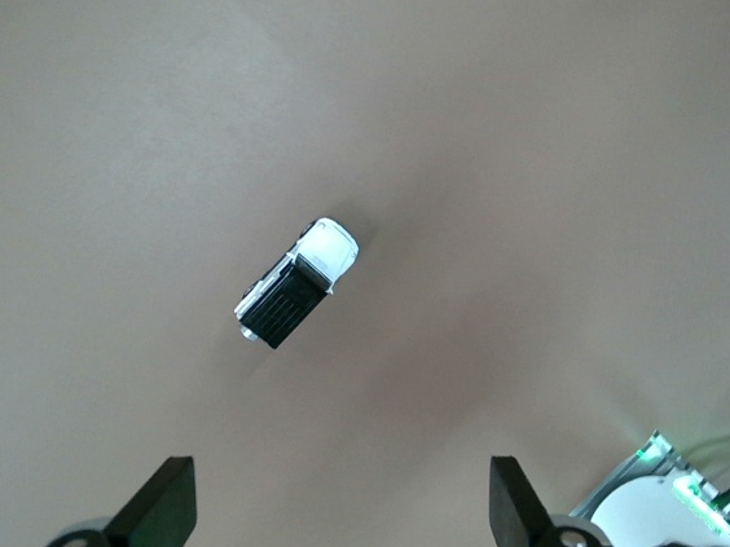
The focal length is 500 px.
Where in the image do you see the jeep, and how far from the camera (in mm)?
(295, 286), 446 mm

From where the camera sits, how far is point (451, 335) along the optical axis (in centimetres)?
53.2

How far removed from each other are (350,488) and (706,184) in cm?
51.9

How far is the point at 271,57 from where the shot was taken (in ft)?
1.446

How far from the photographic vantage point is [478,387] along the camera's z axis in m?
0.552

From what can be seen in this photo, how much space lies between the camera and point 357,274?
0.500 m

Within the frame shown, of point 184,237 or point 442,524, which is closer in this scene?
point 184,237

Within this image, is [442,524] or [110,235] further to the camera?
[442,524]

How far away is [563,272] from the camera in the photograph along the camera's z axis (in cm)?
53.9

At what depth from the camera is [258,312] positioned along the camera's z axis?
445 mm

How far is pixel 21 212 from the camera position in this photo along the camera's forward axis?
0.434 m

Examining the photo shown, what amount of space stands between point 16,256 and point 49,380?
0.119 meters

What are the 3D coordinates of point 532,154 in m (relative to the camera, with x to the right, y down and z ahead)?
(0.169, -0.120, 0.503)

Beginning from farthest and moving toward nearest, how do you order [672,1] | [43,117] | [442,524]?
[442,524], [672,1], [43,117]

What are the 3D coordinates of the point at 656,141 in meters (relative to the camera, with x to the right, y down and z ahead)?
(0.310, -0.140, 0.523)

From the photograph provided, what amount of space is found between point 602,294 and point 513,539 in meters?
0.491

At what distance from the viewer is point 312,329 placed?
50.5cm

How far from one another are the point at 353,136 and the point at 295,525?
42.0 centimetres
